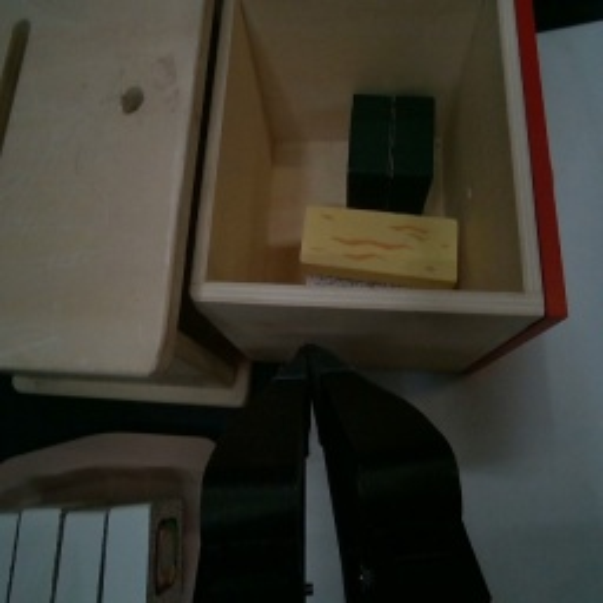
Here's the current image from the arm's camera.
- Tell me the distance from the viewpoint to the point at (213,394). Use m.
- 0.215 m
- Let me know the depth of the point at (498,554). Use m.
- 0.182 m
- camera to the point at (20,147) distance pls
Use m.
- 0.138 m
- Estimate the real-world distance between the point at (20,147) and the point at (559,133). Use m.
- 0.280 m
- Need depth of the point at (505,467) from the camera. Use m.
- 0.189 m
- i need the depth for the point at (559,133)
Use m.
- 0.224 m
